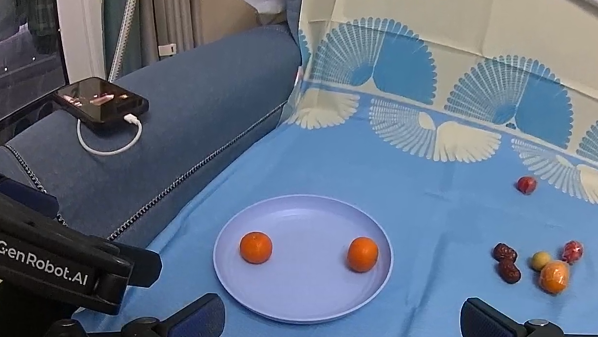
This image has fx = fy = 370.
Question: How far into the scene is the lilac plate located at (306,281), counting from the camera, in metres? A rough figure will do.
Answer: 0.39

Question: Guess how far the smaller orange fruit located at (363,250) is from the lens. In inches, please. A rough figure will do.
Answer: 15

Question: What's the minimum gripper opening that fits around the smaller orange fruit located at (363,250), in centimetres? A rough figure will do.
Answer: 3

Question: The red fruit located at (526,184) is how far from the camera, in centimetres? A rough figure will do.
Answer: 54

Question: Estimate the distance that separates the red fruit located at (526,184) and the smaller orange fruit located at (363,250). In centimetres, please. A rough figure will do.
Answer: 33

